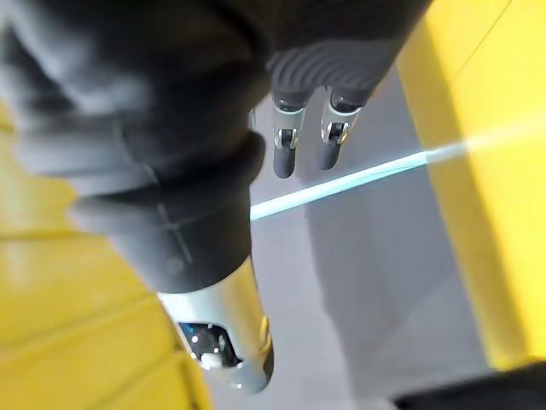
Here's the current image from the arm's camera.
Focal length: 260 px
Operator: Need the farther of pixel [199, 351] and pixel [475, 79] from the camera.
Robot: pixel [475, 79]
Operator: For my depth test, please say which of pixel [235, 199] and pixel [252, 336] is the farther object.
Robot: pixel [252, 336]
Operator: How far apart, point to point, are pixel [475, 79] and pixel [235, 199] in cm? Just the number.
Robot: 29.7
Operator: Of pixel [351, 99] and pixel [403, 243], which one is farther from the camera?
Robot: pixel [403, 243]
Operator: Estimate how far pixel [252, 336] lies from pixel [494, 207] in the physical scene. I need it in cm. Just the number.
Robot: 22.9
